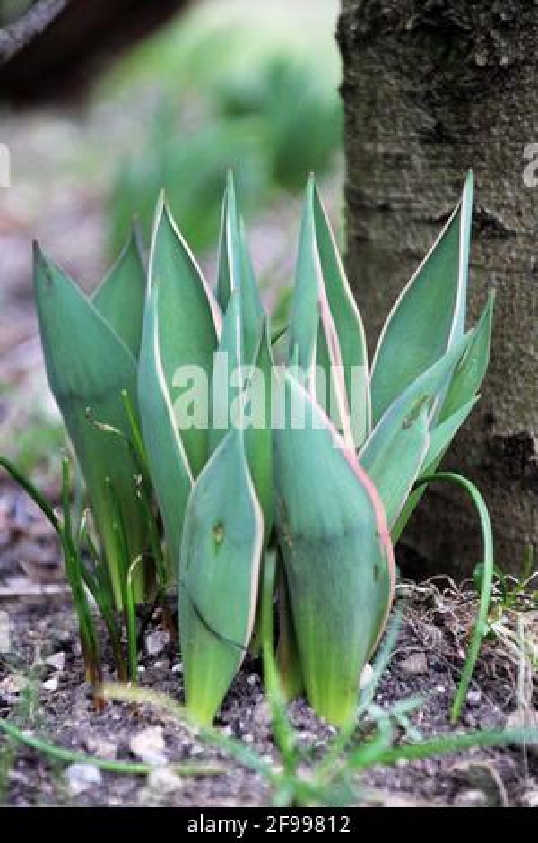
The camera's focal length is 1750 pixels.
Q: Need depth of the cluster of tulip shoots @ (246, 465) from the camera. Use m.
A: approx. 0.491 metres
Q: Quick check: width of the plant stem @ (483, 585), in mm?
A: approx. 3 millimetres
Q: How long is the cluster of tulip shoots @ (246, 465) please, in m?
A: approx. 0.165 metres
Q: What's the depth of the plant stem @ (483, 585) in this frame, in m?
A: approx. 0.538 metres
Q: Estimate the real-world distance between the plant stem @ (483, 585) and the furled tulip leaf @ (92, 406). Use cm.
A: approx. 14.4 centimetres
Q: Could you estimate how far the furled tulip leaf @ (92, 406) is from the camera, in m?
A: approx. 0.583 metres
